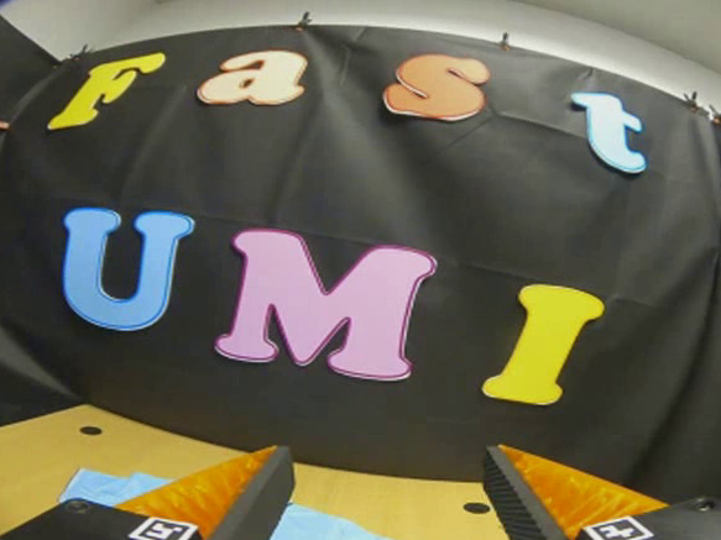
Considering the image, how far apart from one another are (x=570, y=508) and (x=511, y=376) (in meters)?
0.659

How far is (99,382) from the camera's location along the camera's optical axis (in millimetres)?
701

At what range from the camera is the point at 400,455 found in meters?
0.710

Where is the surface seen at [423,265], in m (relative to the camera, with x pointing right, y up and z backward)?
(0.112, 0.011, -0.669)

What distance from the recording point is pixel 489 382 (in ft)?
2.216

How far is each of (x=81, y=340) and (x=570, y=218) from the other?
1.107 metres

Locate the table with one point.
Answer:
(4, 461)

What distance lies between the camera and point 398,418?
700mm

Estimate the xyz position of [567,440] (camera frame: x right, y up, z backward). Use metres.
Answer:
(0.473, -0.431, -0.673)

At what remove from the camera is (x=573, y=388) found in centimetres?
65.9

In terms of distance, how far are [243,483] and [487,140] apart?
706mm

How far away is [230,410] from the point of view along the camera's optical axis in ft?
2.375

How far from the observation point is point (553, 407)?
67.0 cm

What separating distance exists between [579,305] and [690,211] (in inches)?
16.05

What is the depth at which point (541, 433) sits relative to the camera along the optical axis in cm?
67.9
